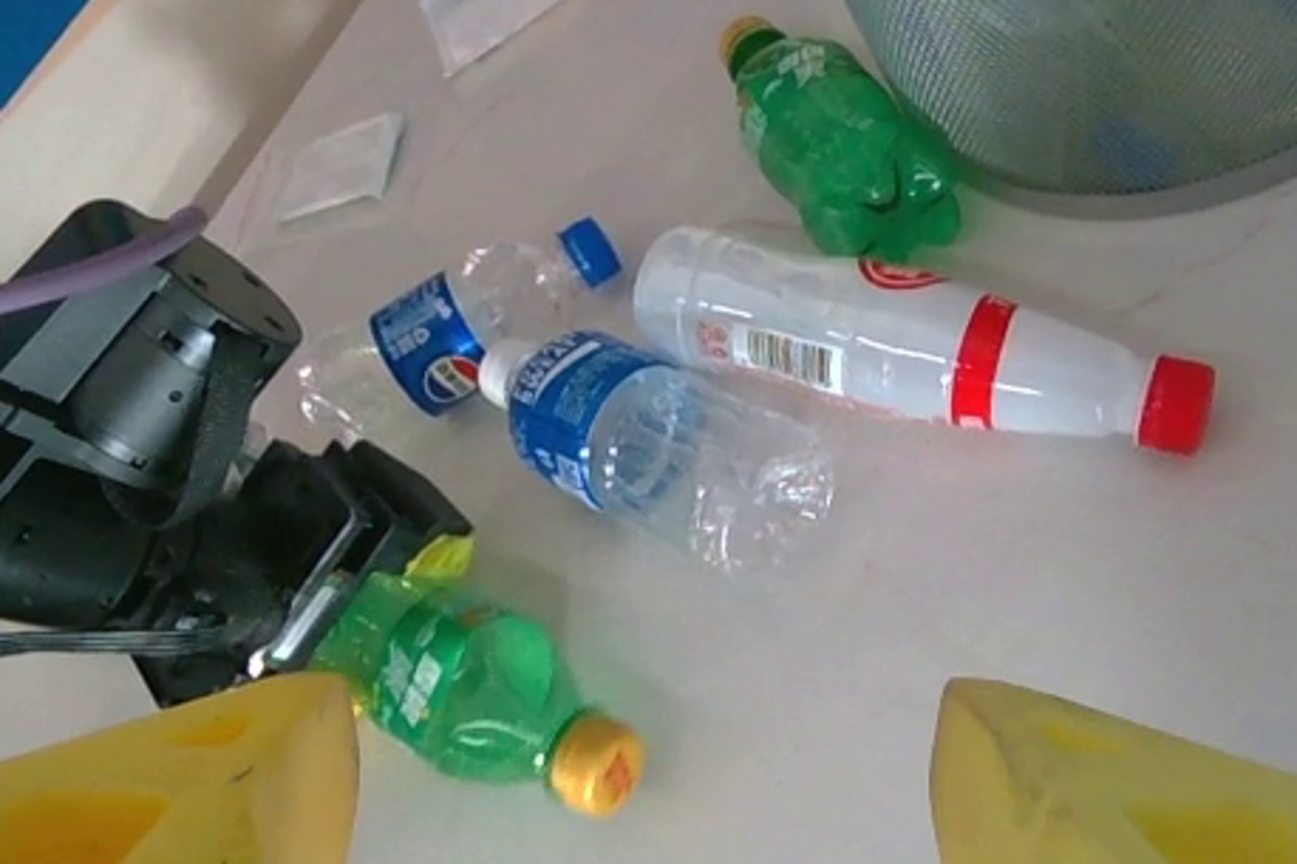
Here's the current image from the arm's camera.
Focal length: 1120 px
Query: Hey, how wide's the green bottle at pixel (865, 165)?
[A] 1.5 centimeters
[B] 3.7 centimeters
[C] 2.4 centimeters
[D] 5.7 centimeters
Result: D
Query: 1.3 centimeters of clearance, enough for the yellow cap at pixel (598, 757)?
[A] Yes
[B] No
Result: B
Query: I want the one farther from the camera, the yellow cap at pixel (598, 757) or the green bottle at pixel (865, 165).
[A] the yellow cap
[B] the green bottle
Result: B
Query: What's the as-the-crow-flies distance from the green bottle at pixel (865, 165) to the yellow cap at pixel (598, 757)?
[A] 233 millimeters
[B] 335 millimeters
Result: A
